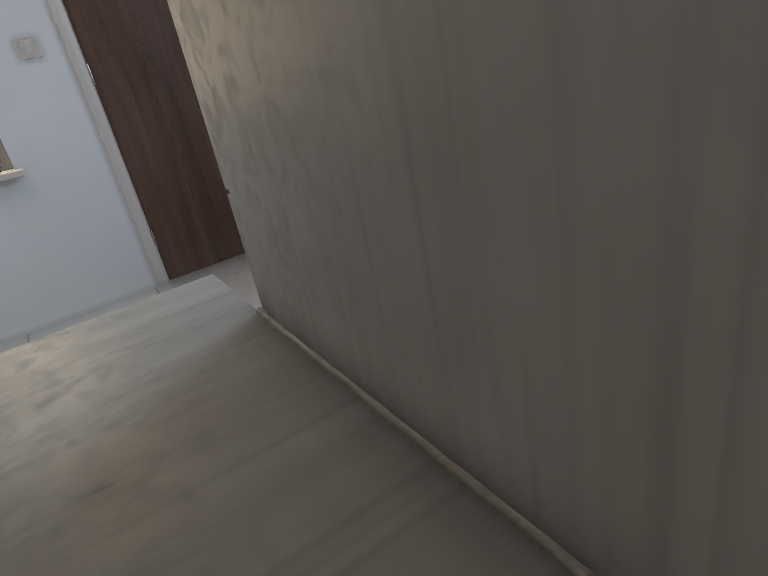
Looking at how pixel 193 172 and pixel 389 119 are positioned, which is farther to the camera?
pixel 193 172

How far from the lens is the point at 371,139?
216 mm

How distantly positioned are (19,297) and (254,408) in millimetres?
2673

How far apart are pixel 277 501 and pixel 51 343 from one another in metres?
0.35

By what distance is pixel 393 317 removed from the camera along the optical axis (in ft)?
0.85

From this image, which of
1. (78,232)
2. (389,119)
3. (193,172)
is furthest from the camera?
(193,172)

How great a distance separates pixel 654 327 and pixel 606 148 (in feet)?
0.16

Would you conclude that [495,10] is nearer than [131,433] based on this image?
Yes

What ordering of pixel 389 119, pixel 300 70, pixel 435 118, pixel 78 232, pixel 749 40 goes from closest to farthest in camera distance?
pixel 749 40 → pixel 435 118 → pixel 389 119 → pixel 300 70 → pixel 78 232

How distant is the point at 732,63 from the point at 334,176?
0.18 metres

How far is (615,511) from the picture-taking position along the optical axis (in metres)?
0.18

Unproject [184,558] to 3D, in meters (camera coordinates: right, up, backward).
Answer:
(-0.093, -0.126, -0.245)

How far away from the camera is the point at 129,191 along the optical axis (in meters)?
2.60

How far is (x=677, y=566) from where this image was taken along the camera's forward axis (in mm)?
163

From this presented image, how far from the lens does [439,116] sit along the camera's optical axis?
0.577ft

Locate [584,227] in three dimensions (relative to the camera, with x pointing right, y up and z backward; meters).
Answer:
(0.055, 0.016, -0.144)

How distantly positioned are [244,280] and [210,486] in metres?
2.45

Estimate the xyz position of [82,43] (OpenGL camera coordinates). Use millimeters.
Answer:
(-1344, 1090, -2352)

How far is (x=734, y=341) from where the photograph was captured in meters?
0.12

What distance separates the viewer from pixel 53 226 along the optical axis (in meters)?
2.47

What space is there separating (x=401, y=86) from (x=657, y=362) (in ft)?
0.40

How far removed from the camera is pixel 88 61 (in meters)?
2.38
